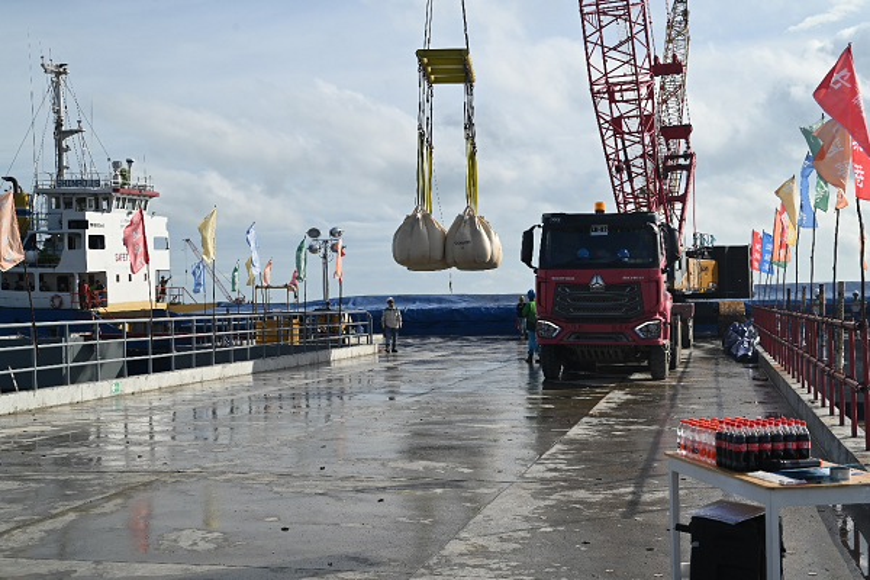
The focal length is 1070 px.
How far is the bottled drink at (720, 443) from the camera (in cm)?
543.0
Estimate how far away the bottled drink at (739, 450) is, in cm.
529.3
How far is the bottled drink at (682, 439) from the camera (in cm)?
600.0
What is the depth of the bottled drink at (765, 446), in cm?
533.6
